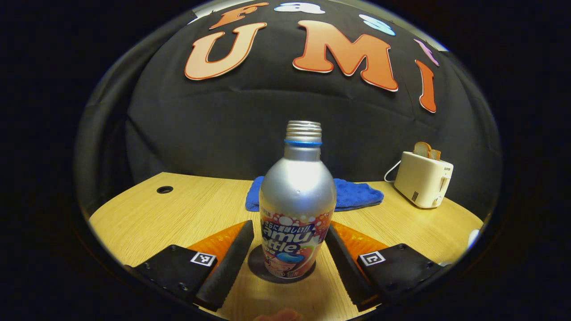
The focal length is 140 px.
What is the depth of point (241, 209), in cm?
28.3
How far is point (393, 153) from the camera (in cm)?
41.0
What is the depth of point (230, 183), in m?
0.412
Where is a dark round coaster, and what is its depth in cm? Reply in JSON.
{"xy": [256, 265], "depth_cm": 13.2}
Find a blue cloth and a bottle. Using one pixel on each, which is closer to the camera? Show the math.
Blue cloth: at (357, 196), depth ≈ 30.1 cm
Bottle: at (298, 193), depth ≈ 8.6 cm
Comparison: 8.6 < 30.1
Closer to the camera: bottle
